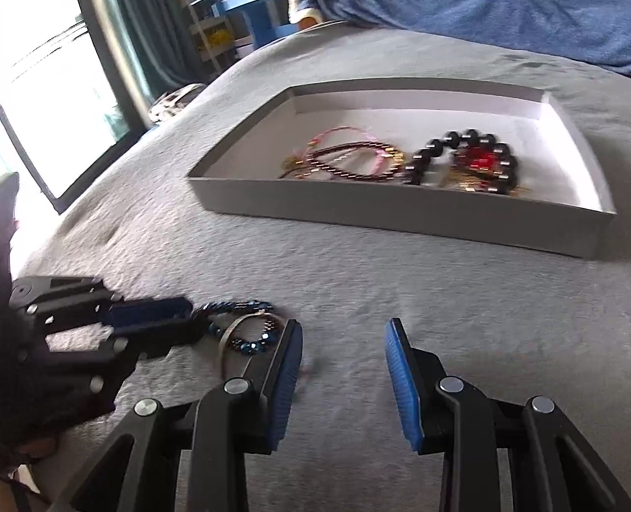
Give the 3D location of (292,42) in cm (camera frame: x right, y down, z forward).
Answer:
(-6.9, -53.3, 63.0)

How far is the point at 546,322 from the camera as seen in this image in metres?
0.117

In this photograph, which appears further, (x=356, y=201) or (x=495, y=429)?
(x=356, y=201)

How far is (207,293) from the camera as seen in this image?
0.186 meters

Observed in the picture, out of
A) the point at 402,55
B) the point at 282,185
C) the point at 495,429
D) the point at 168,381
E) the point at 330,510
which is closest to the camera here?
the point at 495,429

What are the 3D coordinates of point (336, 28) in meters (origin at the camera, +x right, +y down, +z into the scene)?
(0.047, -0.683, 0.730)

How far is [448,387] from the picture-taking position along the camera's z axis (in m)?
0.071

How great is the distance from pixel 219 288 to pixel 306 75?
446 millimetres

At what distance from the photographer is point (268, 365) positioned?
91mm

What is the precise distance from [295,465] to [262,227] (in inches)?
6.09

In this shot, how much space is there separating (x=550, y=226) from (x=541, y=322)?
52mm

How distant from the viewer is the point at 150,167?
35.3 cm

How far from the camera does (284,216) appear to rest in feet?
0.686

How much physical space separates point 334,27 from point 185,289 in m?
0.898

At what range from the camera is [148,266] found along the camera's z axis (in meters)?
0.222

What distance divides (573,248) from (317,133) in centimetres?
25.0

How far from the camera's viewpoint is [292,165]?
0.256 meters

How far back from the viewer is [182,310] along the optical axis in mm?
172

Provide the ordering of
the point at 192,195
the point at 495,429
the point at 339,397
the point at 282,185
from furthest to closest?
the point at 192,195 > the point at 282,185 > the point at 339,397 > the point at 495,429

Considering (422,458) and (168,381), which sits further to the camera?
(168,381)

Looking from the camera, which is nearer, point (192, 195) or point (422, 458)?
point (422, 458)

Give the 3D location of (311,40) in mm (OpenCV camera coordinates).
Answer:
(-22, -555, 647)

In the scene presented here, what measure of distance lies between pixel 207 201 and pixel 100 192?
0.250 metres
